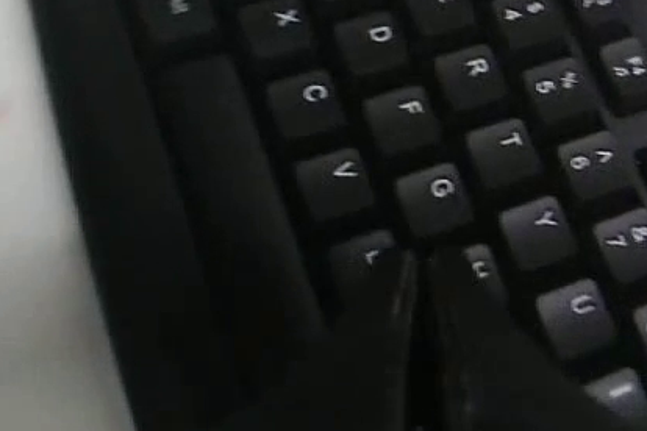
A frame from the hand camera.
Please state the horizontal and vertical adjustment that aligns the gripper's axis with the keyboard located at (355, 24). 1.3 cm left, 3.5 cm up
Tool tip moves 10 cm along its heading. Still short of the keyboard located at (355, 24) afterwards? no
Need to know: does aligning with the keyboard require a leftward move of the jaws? yes
